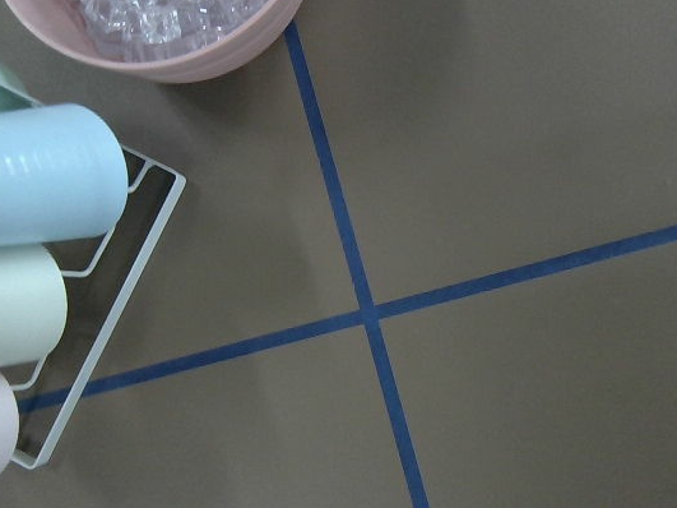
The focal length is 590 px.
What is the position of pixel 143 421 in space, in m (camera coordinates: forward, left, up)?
(0.395, 0.130, -0.112)

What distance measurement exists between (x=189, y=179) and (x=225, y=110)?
5.2cm

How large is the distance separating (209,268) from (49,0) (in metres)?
0.188

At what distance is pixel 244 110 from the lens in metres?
0.403

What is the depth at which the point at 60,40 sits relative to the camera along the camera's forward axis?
347 mm

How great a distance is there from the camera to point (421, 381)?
0.376 m

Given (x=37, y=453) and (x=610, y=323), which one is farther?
(x=37, y=453)

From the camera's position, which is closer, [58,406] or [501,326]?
[501,326]

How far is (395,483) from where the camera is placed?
0.373m

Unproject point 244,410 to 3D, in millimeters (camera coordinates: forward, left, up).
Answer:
(388, 62, -103)

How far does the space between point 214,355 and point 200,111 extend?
164 millimetres

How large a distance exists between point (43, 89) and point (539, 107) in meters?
0.337

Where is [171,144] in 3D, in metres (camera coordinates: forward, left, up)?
(0.407, 0.113, 0.074)

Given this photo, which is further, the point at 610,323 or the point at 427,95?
the point at 427,95

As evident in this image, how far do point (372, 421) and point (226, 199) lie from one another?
0.175 m

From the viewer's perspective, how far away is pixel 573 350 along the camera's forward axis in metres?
0.367

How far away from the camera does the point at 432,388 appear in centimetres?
37.5

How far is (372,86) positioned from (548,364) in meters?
0.212

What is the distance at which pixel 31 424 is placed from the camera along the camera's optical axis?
40.5 centimetres

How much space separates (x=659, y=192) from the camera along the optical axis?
0.368m

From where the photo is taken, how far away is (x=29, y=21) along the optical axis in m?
0.338
